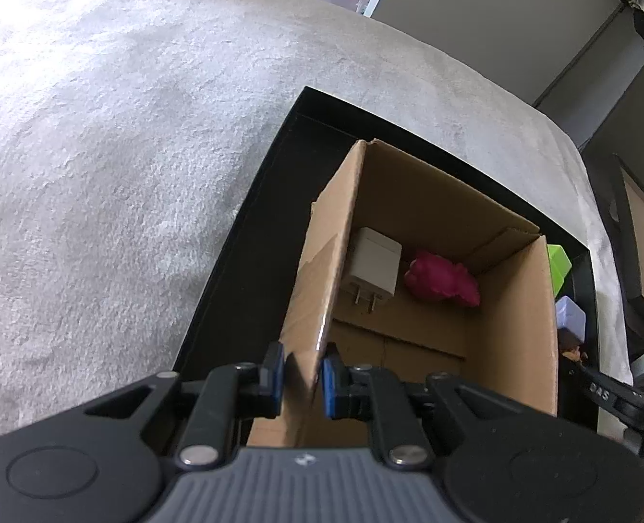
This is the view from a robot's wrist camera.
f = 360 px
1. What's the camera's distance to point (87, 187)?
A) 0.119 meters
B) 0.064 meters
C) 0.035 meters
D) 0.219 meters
D
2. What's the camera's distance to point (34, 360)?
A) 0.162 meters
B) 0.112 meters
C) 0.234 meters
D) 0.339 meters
A
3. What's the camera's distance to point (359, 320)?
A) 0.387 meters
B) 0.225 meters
B
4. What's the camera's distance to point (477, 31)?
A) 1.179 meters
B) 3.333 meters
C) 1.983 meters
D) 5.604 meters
A
